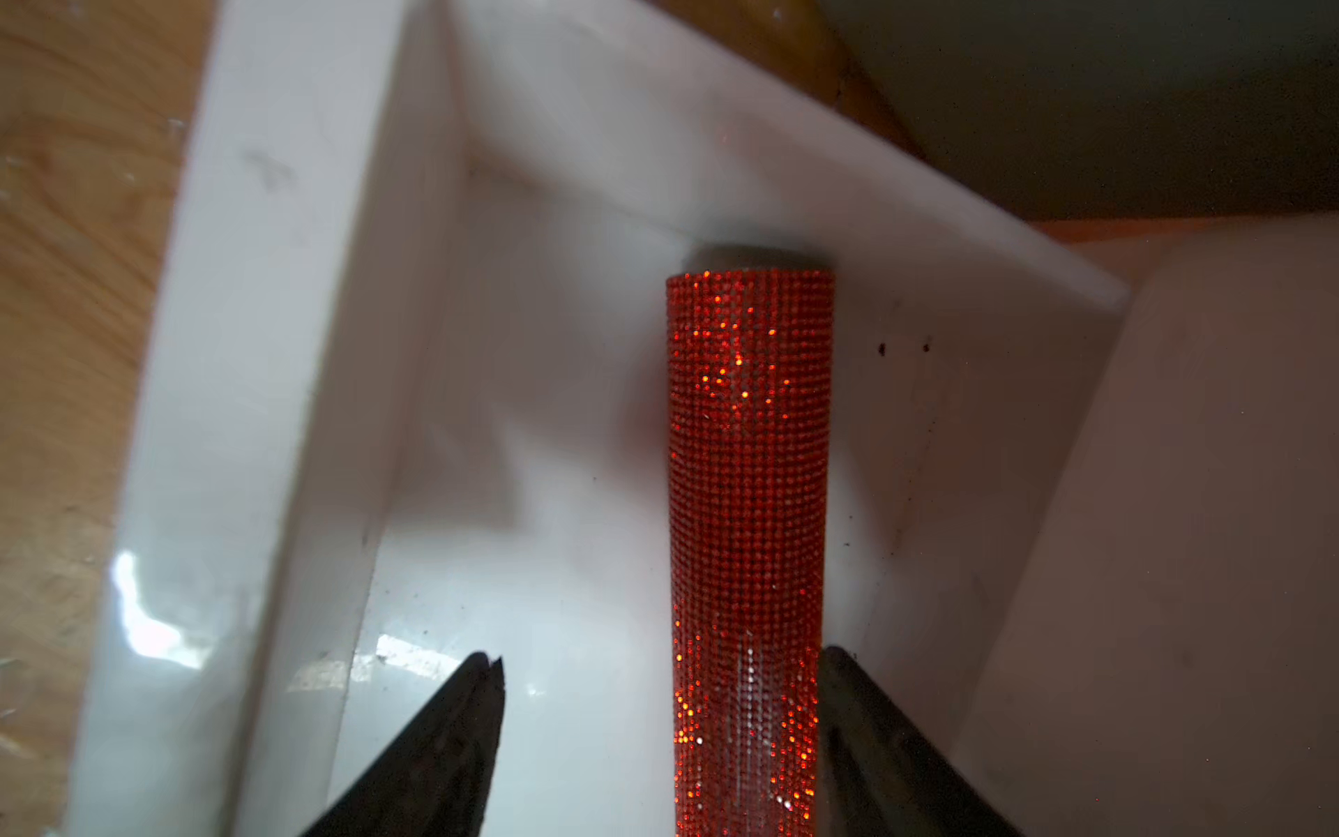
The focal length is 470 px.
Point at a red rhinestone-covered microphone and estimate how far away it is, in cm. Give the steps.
Position in the image: (750, 508)
Edges: (670, 552), (823, 552)
Size in pixels = 823 - 670 = 153 px
Actual size ≈ 3.7 cm
Distance = focal length × actual size / size in pixels = 470 × 3.7 / 153 = 11.4 cm
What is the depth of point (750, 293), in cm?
10.0
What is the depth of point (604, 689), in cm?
15.3
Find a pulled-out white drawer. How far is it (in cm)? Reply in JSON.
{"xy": [238, 361], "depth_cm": 5.5}
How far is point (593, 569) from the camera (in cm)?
14.5
